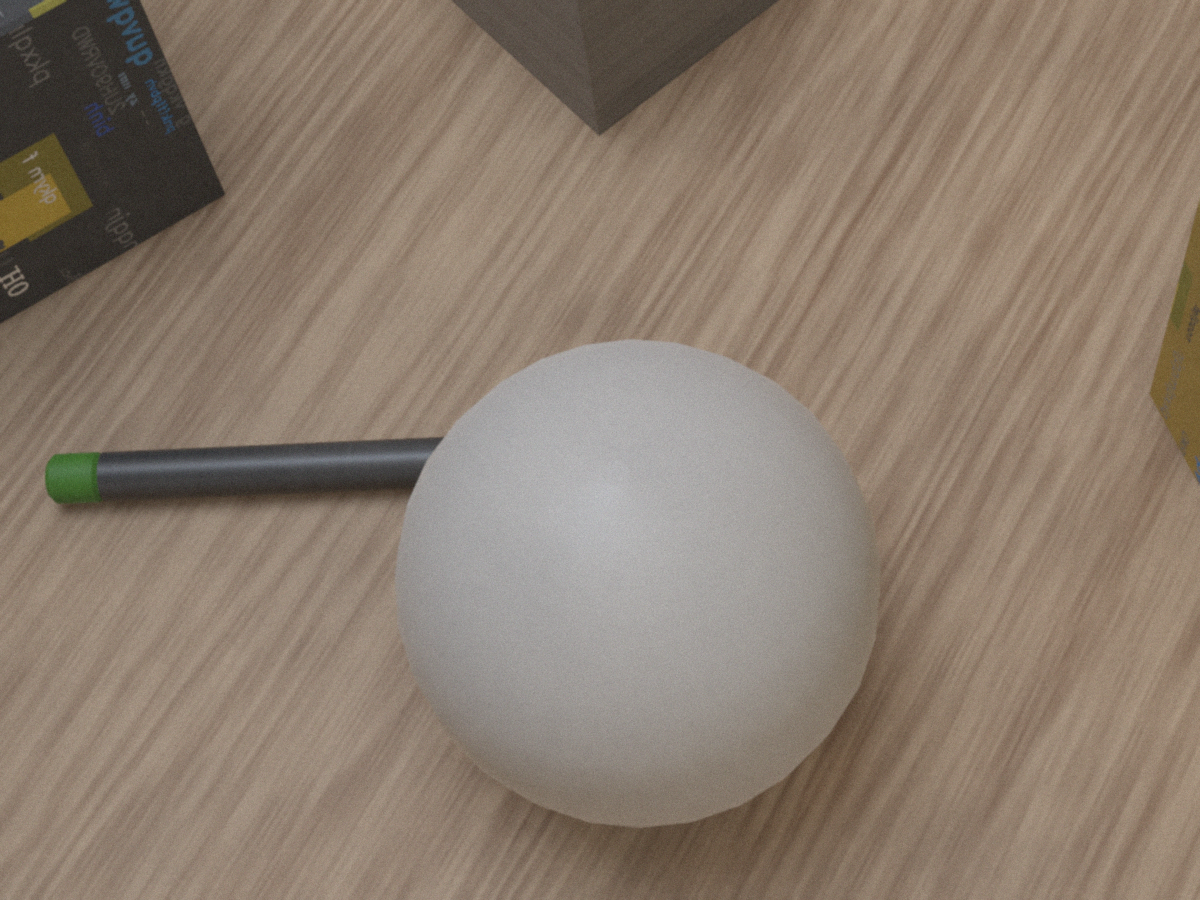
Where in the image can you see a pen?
(238, 470)

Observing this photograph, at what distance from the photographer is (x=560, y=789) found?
1.006 ft

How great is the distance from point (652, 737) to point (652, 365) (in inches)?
2.06

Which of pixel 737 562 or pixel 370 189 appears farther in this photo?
pixel 370 189

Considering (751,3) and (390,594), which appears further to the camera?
(751,3)

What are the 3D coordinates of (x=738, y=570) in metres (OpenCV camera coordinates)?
(0.018, 0.016, 0.293)

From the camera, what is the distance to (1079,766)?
1.127ft

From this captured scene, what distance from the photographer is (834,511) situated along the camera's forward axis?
1.001 feet

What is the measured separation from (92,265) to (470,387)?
76mm

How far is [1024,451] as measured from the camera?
37.0cm

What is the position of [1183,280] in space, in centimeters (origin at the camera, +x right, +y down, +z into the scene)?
(9.0, -2.6, 33.7)

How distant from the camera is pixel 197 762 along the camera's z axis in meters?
0.358

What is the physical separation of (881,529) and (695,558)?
8.2cm

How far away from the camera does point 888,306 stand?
0.385 m

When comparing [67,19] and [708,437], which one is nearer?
[708,437]

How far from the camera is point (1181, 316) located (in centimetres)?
34.4

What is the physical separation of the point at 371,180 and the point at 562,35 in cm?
4.7

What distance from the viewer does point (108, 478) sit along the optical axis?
37.5 centimetres
